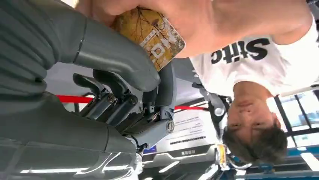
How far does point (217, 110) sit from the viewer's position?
161.7 centimetres
